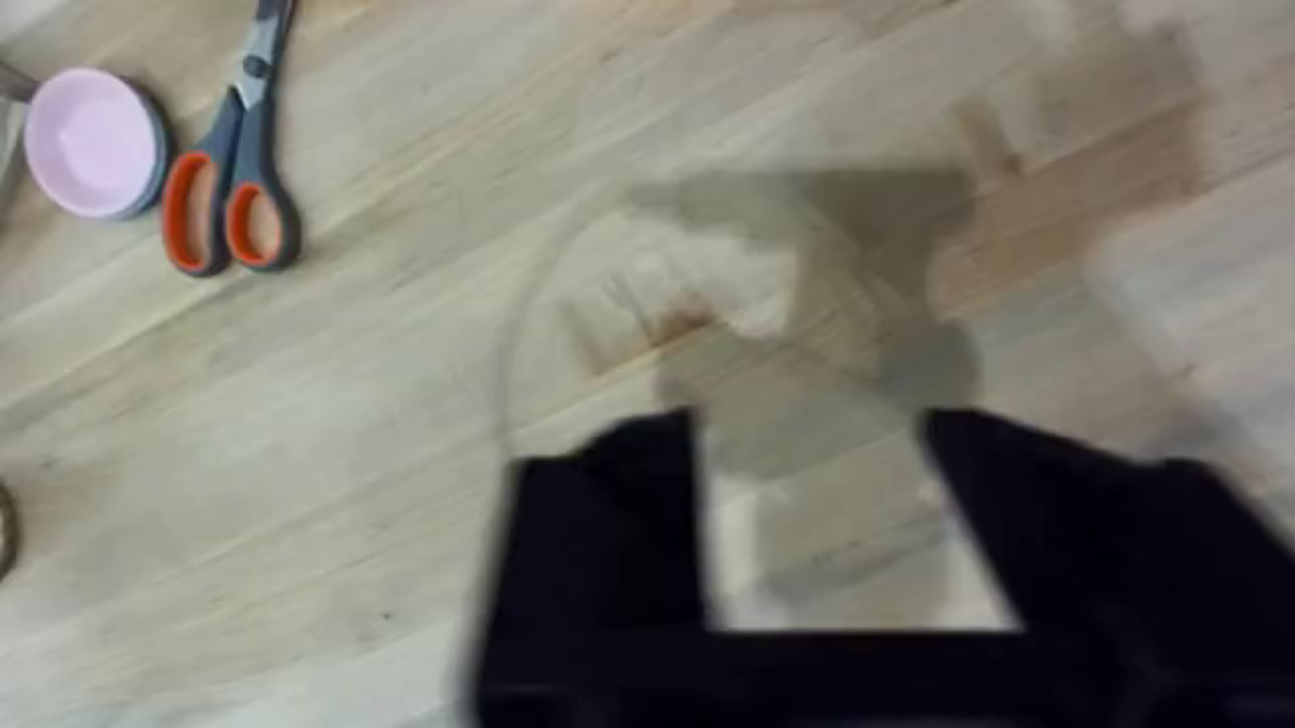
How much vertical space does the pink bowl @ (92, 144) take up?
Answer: 1.5 centimetres.
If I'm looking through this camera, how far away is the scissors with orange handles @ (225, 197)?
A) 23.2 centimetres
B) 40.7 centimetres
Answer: B) 40.7 centimetres
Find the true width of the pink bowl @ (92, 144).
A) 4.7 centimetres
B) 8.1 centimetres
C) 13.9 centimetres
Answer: B) 8.1 centimetres
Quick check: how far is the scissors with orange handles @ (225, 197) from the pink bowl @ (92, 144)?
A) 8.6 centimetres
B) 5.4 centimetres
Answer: A) 8.6 centimetres
